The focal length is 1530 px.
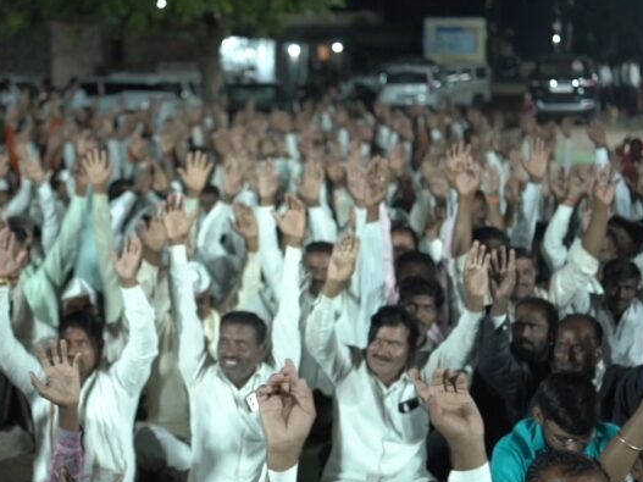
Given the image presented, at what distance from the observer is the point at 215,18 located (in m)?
24.7

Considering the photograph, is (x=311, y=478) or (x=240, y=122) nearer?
(x=311, y=478)

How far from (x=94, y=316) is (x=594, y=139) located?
271 inches

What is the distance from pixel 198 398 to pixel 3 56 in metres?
27.1

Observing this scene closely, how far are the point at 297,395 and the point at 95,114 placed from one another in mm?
12586

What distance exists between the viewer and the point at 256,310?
8.01m

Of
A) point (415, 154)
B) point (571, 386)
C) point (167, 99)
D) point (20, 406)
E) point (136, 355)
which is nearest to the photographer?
point (571, 386)

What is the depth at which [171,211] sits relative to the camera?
7018mm

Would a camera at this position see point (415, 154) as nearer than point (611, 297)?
No

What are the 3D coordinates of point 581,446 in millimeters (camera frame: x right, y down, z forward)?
(857, 678, 5114)

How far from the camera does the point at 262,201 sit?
8.47 metres

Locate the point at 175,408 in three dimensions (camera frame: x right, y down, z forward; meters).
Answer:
(-0.73, 0.83, 7.56)

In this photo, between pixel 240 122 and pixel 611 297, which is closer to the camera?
pixel 611 297

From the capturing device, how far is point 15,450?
281 inches

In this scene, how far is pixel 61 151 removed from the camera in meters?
13.2

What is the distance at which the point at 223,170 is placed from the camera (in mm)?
9951

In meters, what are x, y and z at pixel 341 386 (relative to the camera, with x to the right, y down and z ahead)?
(0.08, 0.61, 6.41)

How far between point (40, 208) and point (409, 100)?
23831 millimetres

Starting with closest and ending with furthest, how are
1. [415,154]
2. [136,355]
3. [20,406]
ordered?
[136,355] < [20,406] < [415,154]

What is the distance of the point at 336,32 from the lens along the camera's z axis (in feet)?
170

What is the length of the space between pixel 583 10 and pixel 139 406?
190 ft

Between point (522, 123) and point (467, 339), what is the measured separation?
8.28 meters

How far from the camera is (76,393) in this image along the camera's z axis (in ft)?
14.8
